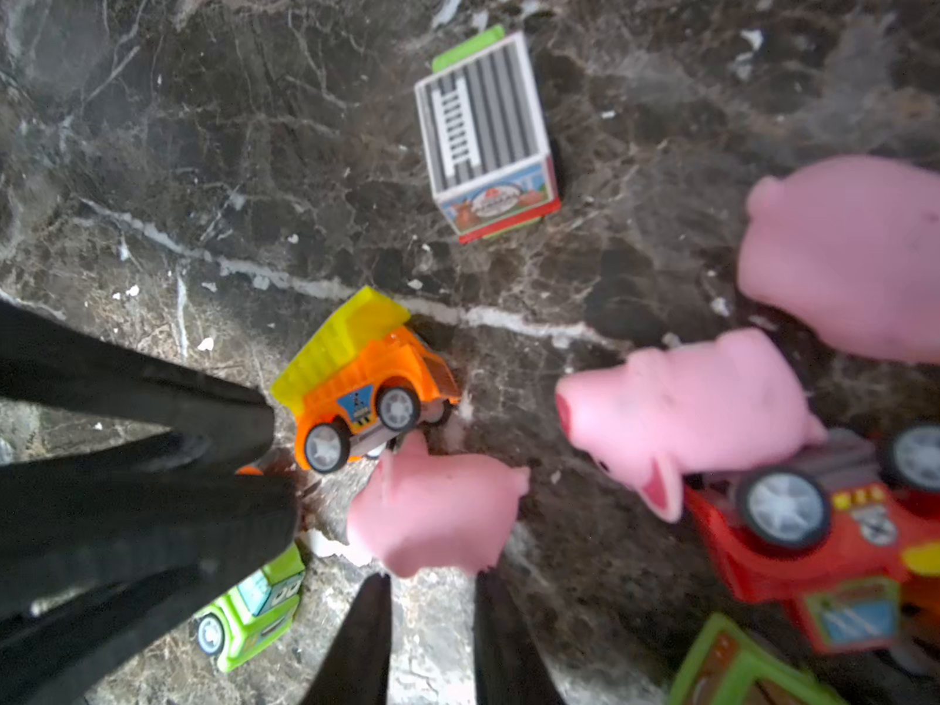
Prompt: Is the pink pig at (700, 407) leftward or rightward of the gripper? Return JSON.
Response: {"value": "right"}

